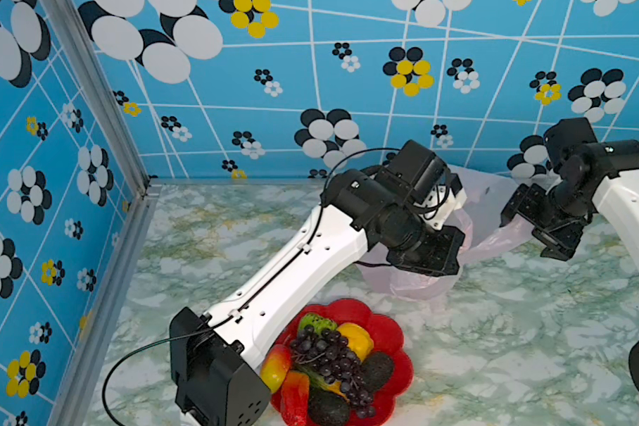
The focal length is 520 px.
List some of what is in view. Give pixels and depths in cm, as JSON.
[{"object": "dark purple grape bunch", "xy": [326, 351], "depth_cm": 84.8}, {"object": "green fruit", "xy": [319, 322], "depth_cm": 91.5}, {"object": "yellow lemon", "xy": [359, 341], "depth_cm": 89.8}, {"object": "red orange pepper fruit", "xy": [295, 386], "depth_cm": 84.2}]
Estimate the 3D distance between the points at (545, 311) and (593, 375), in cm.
14.2
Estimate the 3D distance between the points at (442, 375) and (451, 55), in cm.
61.8
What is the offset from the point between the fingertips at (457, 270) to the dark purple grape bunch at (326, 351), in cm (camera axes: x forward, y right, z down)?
7.2, -20.0, 13.8
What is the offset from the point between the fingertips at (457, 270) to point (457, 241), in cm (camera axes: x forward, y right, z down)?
-8.9, -1.6, -4.5
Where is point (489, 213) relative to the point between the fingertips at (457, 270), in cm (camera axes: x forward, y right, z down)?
3.4, 5.7, -8.6
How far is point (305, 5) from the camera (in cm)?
94.6
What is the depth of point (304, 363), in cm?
87.3
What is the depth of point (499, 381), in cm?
92.0
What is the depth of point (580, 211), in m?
0.719
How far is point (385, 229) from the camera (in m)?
0.575
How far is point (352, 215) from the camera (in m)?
0.551
